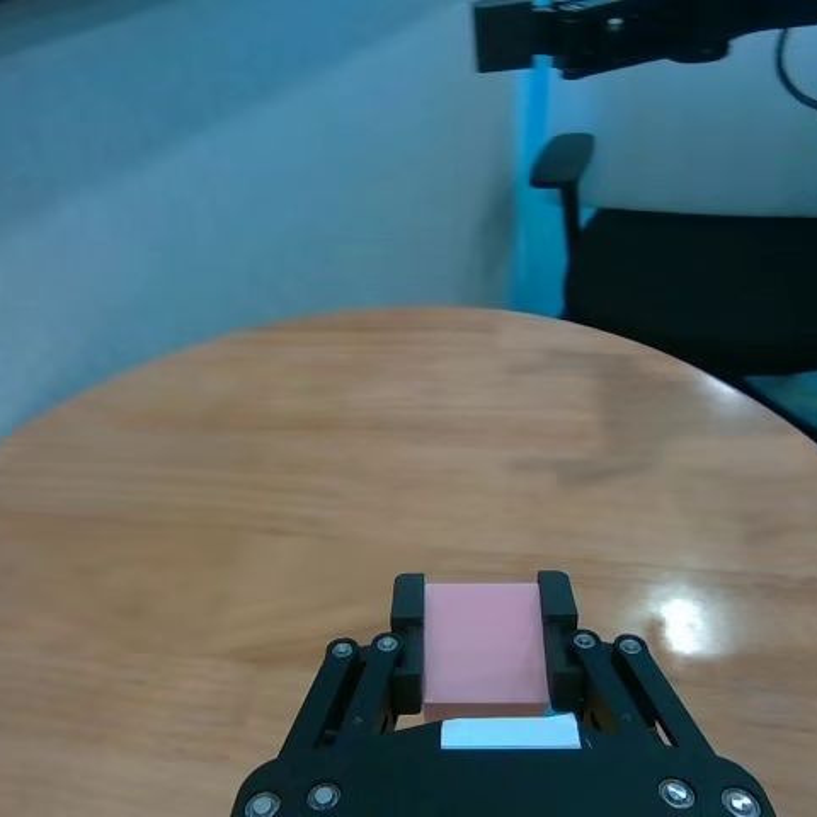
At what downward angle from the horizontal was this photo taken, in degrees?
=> 40 degrees
